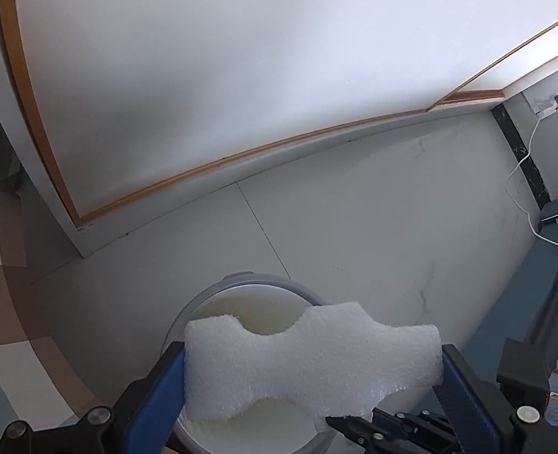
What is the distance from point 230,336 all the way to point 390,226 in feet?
2.17

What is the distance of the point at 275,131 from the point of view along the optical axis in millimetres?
458

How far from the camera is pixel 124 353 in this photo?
439 millimetres

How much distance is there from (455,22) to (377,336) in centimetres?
41.8

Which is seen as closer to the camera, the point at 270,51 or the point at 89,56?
the point at 89,56

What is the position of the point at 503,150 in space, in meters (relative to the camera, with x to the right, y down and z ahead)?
(0.925, -0.351, 1.117)

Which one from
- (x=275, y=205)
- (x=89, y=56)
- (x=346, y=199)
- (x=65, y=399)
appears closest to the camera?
(x=89, y=56)

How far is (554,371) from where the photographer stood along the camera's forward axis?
376 millimetres

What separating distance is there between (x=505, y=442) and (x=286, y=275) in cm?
53.5

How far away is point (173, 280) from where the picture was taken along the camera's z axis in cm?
50.4

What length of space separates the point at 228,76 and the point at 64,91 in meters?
0.14

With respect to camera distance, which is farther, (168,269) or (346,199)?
(346,199)

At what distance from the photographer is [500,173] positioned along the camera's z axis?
1.03 metres

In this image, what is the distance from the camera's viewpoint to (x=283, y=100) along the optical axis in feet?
1.22

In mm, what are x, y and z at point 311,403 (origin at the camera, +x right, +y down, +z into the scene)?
(10, 59, 98)

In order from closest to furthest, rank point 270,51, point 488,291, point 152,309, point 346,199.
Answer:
point 270,51 < point 152,309 < point 346,199 < point 488,291

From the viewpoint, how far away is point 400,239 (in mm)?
712

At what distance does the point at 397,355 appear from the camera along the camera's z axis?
98mm

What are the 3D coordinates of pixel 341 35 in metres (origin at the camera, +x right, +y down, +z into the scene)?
(0.056, -0.190, 0.279)

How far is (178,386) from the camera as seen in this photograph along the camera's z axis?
0.09 meters

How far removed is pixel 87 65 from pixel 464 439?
0.26m

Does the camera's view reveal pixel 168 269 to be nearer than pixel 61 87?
No

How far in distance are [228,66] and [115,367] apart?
438mm
